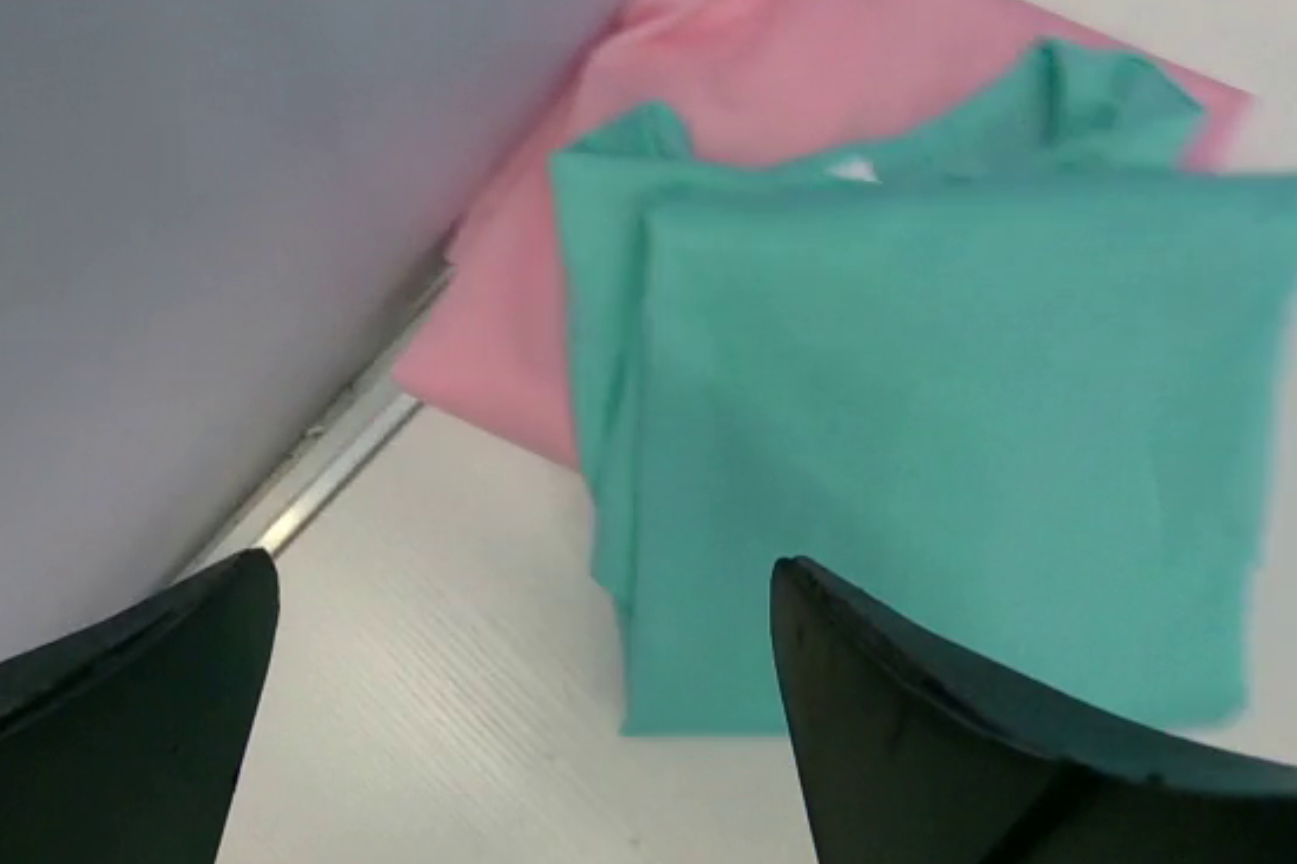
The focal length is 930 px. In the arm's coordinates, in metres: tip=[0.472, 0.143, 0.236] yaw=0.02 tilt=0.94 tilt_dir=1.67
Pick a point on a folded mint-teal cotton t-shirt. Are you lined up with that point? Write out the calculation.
Folded mint-teal cotton t-shirt: pixel (940, 432)
Where the gripper would land if it went straight down: (607, 540)
Gap right in the picture: about 0.115 m
Gap up in the picture: about 0.039 m
Picture right, in the arm's axes = (cos(yaw), sin(yaw)) = (cos(0.02), sin(0.02)) = (1.000, 0.020)
Picture up, in the arm's axes = (-sin(yaw), cos(yaw)) = (-0.020, 1.000)
Move = gap right * picture right + gap up * picture up = 0.115 * (1.000, 0.020) + 0.039 * (-0.020, 1.000) = (0.114, 0.041) m
New position = tip + move = (0.472, 0.143) + (0.114, 0.041) = (0.586, 0.184) m
Distance to move = sqrt(0.114^2 + 0.041^2) = 0.121 m
Lined up (within 0.02 m)? 0.121 >= 0.02, so no
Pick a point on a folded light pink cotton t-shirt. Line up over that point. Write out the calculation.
Folded light pink cotton t-shirt: pixel (752, 102)
Where the gripper would land if it went straight down: (607, 540)
Gap right in the picture: about 0.051 m
Gap up in the picture: about 0.157 m
Picture right, in the arm's axes = (cos(yaw), sin(yaw)) = (cos(0.02), sin(0.02)) = (1.000, 0.020)
Picture up, in the arm's axes = (-sin(yaw), cos(yaw)) = (-0.020, 1.000)
Move = gap right * picture right + gap up * picture up = 0.051 * (1.000, 0.020) + 0.157 * (-0.020, 1.000) = (0.048, 0.158) m
New position = tip + move = (0.472, 0.143) + (0.048, 0.158) = (0.520, 0.301) m
Distance to move = sqrt(0.048^2 + 0.158^2) = 0.165 m
Lined up before the move (within 0.02 m)? 0.165 >= 0.02, so no
